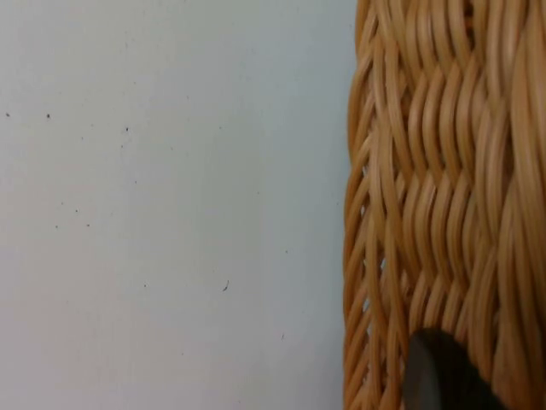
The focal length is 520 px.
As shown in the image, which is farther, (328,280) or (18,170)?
(328,280)

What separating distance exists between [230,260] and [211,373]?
0.188 feet

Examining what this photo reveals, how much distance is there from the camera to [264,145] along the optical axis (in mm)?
277

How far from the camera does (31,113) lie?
0.687 feet

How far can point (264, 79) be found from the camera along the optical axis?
276 mm

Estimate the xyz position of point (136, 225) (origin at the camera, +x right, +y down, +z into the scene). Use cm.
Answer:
(-6.3, 0.5, 23.7)

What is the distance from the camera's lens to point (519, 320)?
10.2cm

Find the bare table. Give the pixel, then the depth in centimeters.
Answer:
(171, 206), 24.7 centimeters

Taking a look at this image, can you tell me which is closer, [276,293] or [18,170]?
[18,170]

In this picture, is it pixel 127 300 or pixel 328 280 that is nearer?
pixel 127 300

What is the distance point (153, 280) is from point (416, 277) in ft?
0.463

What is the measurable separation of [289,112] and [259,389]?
0.494ft

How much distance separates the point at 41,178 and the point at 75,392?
0.091 metres

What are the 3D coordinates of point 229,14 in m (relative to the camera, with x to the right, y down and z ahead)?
(-0.023, -0.099, 0.261)

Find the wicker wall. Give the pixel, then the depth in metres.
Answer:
[444,189], 0.122 metres

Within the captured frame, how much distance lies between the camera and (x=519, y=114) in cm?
9.8

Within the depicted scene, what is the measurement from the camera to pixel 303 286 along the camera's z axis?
0.296 m

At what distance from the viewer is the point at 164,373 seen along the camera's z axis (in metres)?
0.248

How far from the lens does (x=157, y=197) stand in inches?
9.54
